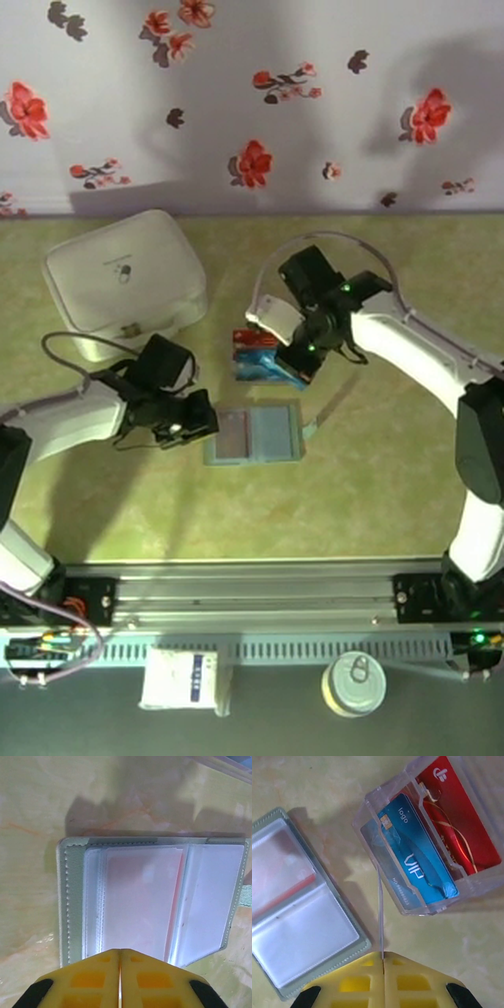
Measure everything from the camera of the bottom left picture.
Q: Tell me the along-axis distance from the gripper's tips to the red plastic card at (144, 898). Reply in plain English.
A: Along where the gripper points, the separation between its tips and the red plastic card at (144, 898) is 3.1 cm.
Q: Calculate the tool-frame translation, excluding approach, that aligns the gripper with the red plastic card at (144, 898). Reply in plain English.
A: For a straight-on approach to the red plastic card at (144, 898), shift the end effector 1.4 cm to the right and 0.6 cm up.
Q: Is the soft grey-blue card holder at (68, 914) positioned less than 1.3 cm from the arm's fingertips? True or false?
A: False.
